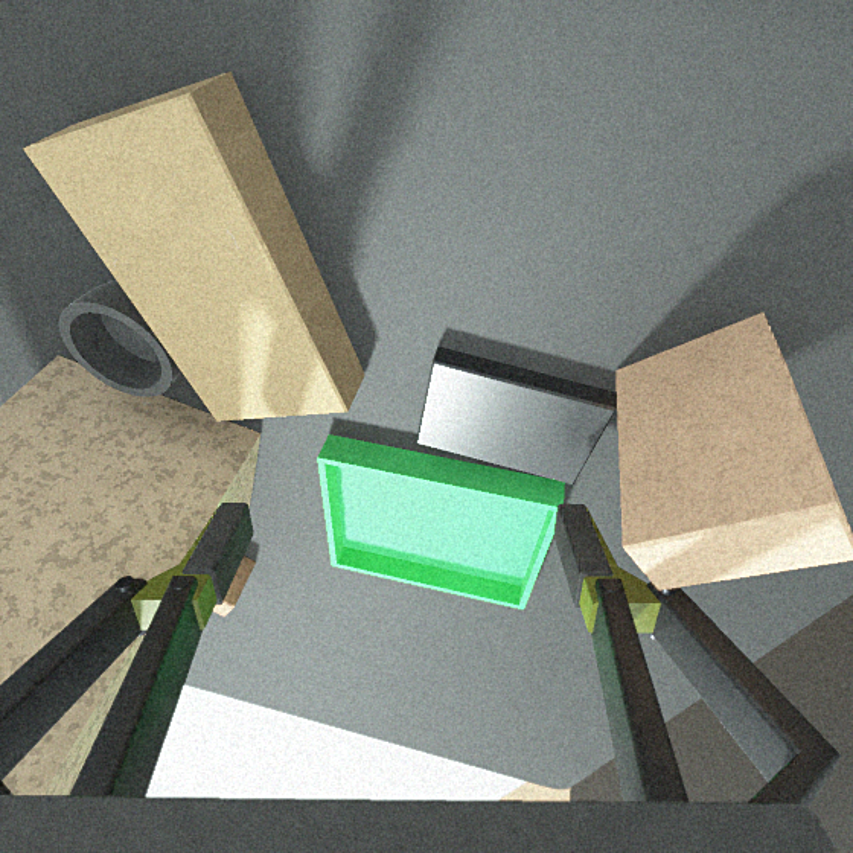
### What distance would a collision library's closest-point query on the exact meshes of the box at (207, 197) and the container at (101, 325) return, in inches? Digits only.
0.2

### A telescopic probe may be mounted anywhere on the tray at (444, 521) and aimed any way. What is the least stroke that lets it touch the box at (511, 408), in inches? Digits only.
0.4

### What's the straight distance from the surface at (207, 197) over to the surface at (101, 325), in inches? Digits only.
3.7

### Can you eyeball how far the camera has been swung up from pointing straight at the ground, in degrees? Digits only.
46

